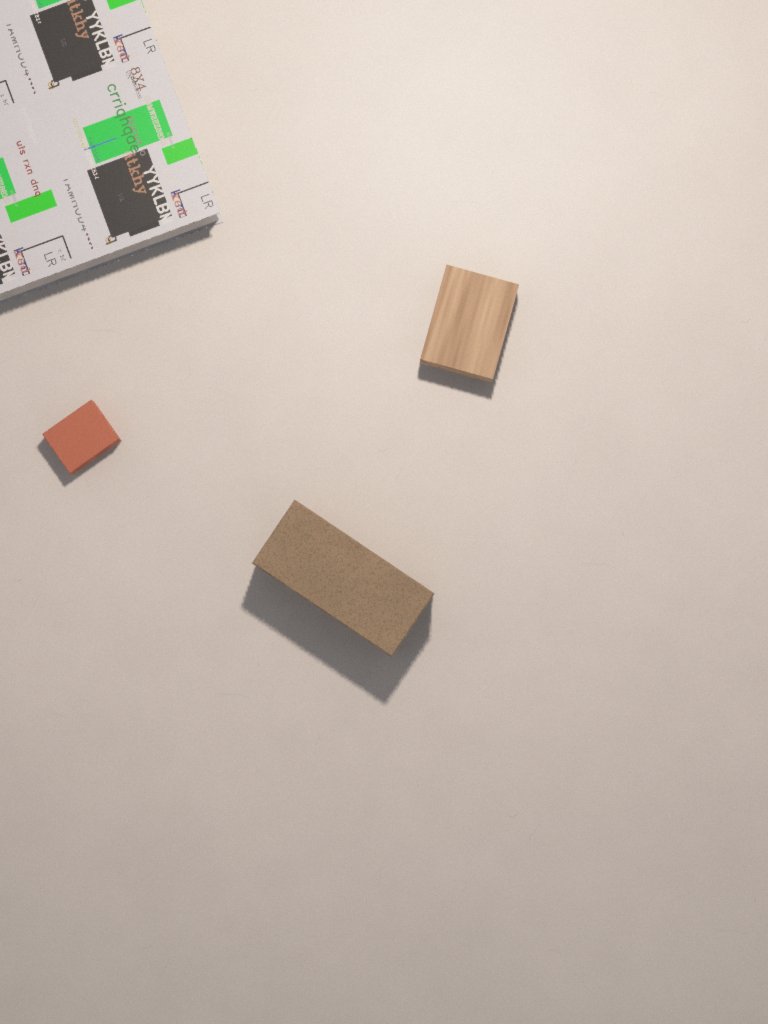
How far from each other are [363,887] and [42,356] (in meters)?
0.314

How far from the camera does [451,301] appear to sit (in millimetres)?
1058

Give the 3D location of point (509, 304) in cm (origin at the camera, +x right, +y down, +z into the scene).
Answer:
(6.3, -10.4, 105.8)

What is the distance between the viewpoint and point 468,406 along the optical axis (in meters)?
1.076

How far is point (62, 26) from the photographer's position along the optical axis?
3.464ft

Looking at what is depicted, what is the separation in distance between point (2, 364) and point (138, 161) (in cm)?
12.5

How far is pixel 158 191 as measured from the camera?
105.3 centimetres

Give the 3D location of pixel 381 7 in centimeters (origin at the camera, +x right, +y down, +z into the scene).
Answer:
(-0.1, -25.8, 108.3)

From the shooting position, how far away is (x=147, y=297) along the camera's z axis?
3.536 feet

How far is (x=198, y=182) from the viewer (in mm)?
1053

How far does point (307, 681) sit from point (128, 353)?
0.190 m

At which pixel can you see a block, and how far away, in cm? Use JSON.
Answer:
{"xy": [469, 323], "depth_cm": 105.8}

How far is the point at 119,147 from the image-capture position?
3.457 ft

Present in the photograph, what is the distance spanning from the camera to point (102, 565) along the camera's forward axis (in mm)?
1073

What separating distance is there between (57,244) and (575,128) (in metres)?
0.269
